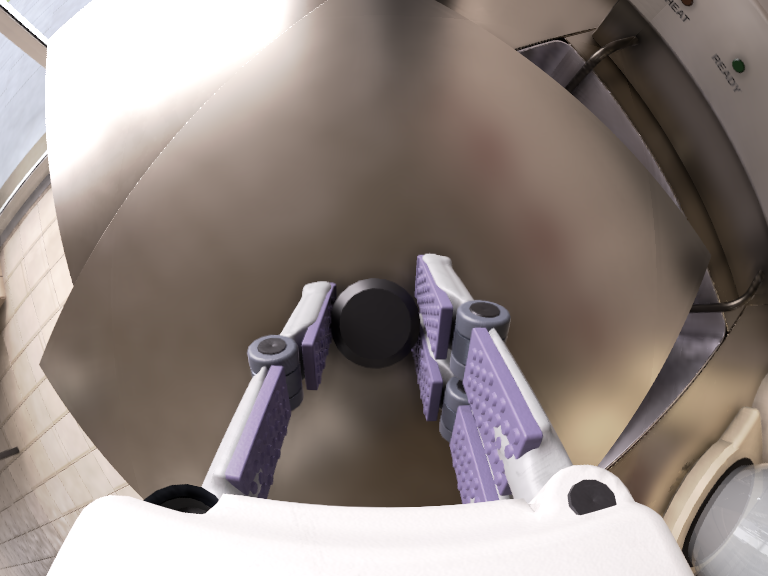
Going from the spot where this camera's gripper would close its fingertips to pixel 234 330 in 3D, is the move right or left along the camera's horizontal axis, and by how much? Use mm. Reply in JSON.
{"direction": "left", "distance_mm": 68}

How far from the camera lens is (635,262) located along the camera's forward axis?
0.532ft

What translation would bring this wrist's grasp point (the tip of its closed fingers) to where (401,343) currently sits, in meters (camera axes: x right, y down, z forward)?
(0.010, 0.007, -0.005)

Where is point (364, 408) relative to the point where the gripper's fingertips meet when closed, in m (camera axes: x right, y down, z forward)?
(-0.006, 0.042, 0.025)

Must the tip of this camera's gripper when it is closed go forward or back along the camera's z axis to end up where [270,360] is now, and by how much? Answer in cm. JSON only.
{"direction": "back", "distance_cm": 4.1}

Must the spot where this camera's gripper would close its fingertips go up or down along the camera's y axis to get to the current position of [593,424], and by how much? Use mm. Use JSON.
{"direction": "down", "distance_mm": 61}

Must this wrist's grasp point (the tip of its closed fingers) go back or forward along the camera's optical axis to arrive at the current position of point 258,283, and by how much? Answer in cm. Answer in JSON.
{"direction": "forward", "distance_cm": 2.7}

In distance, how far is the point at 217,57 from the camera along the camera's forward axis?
207 mm

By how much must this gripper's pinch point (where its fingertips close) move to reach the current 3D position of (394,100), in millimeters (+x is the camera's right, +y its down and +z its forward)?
(9, -112, 34)

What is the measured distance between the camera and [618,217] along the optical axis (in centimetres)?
16.3

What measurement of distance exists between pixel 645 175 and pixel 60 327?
381 millimetres

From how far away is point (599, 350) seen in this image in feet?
0.52

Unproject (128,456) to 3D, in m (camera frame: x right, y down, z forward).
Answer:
(-0.150, 0.099, 0.149)

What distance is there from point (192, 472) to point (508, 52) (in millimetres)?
302

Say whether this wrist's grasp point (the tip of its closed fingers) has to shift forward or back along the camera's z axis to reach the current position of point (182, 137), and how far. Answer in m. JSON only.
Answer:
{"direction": "forward", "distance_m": 0.030}

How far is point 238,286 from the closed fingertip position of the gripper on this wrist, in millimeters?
73

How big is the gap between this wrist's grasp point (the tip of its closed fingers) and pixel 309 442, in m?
0.07

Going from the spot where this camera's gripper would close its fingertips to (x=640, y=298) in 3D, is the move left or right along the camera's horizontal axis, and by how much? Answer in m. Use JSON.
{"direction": "right", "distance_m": 0.150}

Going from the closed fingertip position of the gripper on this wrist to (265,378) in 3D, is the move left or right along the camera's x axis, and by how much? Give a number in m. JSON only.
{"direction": "left", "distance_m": 0.027}

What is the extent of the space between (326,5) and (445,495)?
29.3 centimetres
